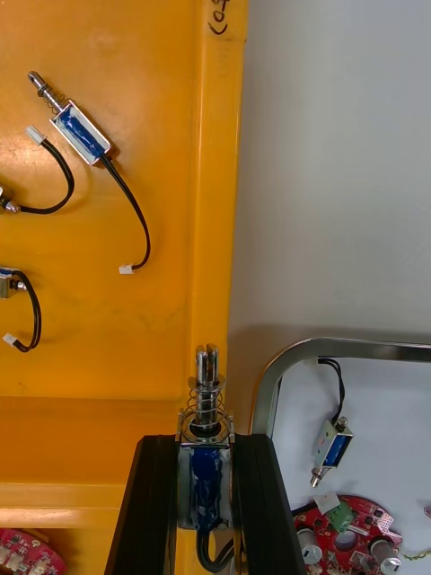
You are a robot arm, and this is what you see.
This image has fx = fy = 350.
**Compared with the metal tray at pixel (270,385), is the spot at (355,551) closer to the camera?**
nope

